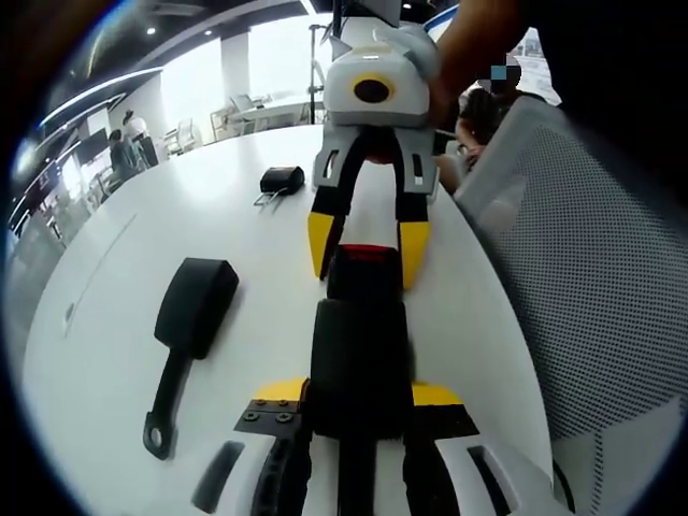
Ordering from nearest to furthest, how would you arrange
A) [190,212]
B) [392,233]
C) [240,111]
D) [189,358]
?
[189,358], [392,233], [190,212], [240,111]

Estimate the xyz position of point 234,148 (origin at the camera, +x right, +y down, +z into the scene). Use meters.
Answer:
(-0.301, -0.315, 0.454)

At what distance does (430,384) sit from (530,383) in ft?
0.27

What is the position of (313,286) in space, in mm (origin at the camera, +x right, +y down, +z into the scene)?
(-30, 9, 167)

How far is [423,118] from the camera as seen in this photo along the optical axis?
13.8 cm

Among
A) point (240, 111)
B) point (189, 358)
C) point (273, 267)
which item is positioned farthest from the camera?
point (240, 111)

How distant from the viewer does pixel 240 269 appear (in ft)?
0.58

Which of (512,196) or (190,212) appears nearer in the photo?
(512,196)

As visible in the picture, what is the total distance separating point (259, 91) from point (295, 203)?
14.496 feet

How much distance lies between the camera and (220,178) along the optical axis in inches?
12.23

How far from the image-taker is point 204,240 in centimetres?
20.3

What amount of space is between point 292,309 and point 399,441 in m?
0.11

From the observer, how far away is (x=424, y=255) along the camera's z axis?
0.19 metres

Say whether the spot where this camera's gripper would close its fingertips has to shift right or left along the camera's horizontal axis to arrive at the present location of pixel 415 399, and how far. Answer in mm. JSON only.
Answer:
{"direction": "right", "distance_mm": 23}

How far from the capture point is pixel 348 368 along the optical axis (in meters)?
0.10

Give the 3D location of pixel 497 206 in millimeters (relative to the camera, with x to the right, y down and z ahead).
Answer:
(160, -75, 211)

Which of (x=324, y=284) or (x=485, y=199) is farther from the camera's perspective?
(x=485, y=199)

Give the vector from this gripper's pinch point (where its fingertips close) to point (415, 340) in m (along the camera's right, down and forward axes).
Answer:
(0.037, -0.015, 0.026)

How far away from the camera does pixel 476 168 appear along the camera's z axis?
0.783ft

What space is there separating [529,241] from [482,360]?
5.06 inches

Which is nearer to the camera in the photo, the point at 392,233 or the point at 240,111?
the point at 392,233

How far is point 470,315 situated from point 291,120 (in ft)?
9.72

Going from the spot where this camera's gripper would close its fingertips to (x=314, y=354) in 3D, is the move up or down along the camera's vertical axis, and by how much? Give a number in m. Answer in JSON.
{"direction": "up", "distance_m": 0.020}

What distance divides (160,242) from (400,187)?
0.28 m

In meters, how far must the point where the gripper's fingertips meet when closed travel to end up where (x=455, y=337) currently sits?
0.07

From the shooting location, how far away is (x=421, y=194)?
6.13 inches

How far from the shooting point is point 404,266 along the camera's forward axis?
0.16 meters
